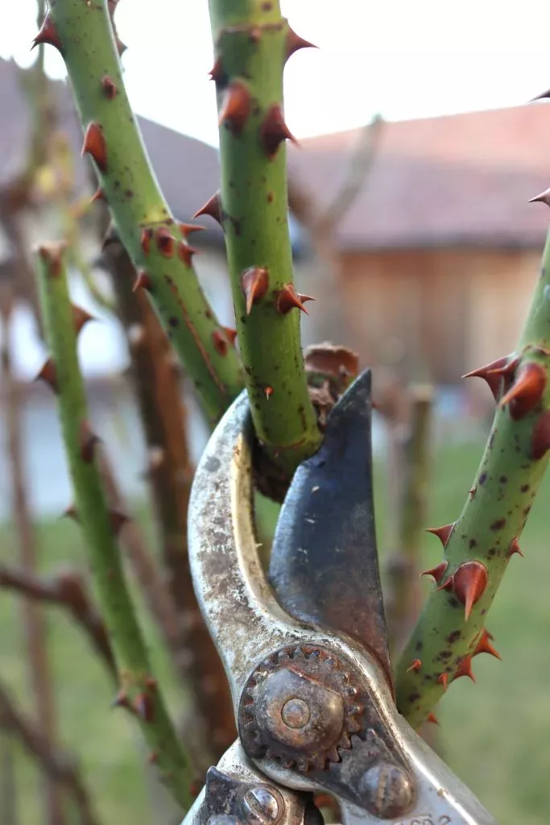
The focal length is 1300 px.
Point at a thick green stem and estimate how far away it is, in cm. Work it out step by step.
Position in the image: (103, 530)
Opposite edges: (41, 250), (185, 806)
Apparent size = √((185 - 41)² + (806 - 250)²) = 574 px
True size ≈ 13.5 cm
Distance from the camera = focal length × true size / apparent size = 1300 × 13.5 / 574 = 30.6 cm
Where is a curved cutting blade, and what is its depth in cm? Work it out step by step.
Position in the image: (334, 533)
Opposite edges: (334, 629), (364, 372)
Apparent size = √((364 - 334)² + (629 - 372)²) = 259 px
True size ≈ 5.0 cm
Distance from the camera = focal length × true size / apparent size = 1300 × 5.0 / 259 = 25.1 cm
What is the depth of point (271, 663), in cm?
24.4
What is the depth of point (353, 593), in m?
0.251
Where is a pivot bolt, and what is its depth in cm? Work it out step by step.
Position in the image: (386, 790)
Opposite edges: (373, 766), (402, 815)
Apparent size = √((402 - 373)² + (815 - 766)²) = 57 px
True size ≈ 1.0 cm
Distance from the camera = focal length × true size / apparent size = 1300 × 1.0 / 57 = 22.8 cm
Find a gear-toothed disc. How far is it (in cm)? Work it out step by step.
Position in the image: (299, 708)
Opposite edges: (250, 756), (345, 665)
Apparent size = √((345 - 250)² + (756 - 665)²) = 132 px
True size ≈ 2.4 cm
Distance from the camera = focal length × true size / apparent size = 1300 × 2.4 / 132 = 23.6 cm
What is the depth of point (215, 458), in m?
0.259
